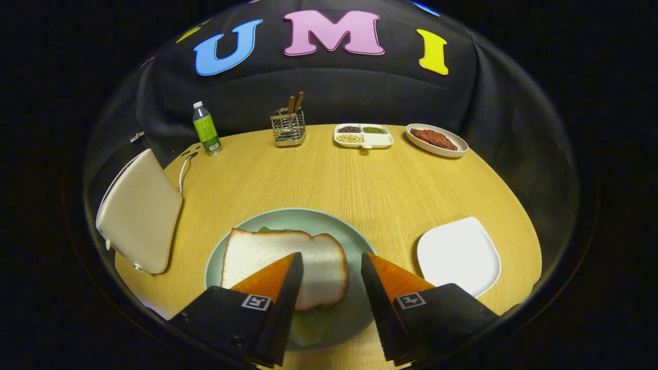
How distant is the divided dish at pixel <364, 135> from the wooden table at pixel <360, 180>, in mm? 178 mm
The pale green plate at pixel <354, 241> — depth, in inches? 7.6 in
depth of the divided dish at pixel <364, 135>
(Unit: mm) 410 mm
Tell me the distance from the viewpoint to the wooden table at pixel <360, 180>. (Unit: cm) 30.8 cm
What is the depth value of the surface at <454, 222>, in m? 0.214 m
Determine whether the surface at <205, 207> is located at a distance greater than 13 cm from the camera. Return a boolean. True
